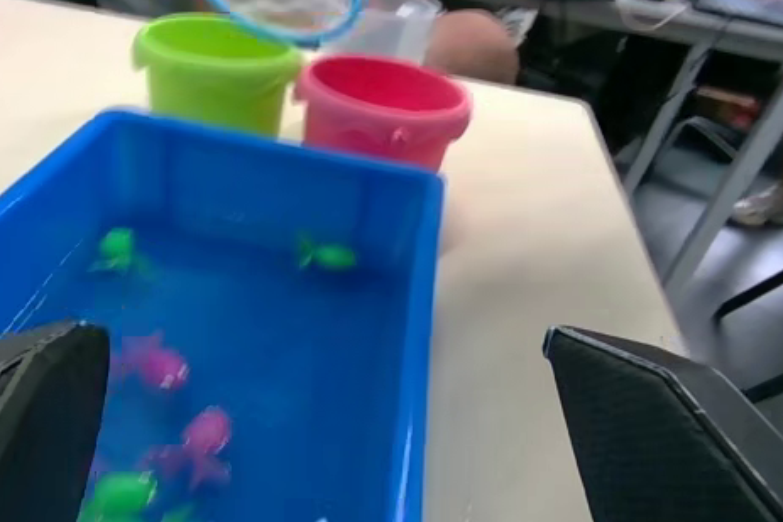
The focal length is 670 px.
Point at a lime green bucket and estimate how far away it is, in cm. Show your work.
Pixel: (246, 90)
Edge pixels: (133, 53), (287, 84)
Size in the image = √((287 - 133)² + (84 - 53)²) = 157 px
Physical size ≈ 10.6 cm
Distance from the camera = focal length × physical size / size in the image = 670 × 10.6 / 157 = 45.2 cm
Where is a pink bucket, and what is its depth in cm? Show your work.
Pixel: (396, 115)
Edge pixels: (297, 91), (467, 125)
Size in the image = √((467 - 297)² + (125 - 91)²) = 173 px
Physical size ≈ 11.2 cm
Distance from the camera = focal length × physical size / size in the image = 670 × 11.2 / 173 = 43.4 cm
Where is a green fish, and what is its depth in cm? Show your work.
Pixel: (332, 257)
Edge pixels: (300, 251), (356, 255)
Size in the image = √((356 - 300)² + (255 - 251)²) = 56 px
Physical size ≈ 3.2 cm
Distance from the camera = focal length × physical size / size in the image = 670 × 3.2 / 56 = 38.3 cm
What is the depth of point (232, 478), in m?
0.260
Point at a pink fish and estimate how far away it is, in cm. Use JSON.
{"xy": [207, 435], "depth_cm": 27.2}
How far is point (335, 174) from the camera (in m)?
0.365
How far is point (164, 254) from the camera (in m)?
0.387
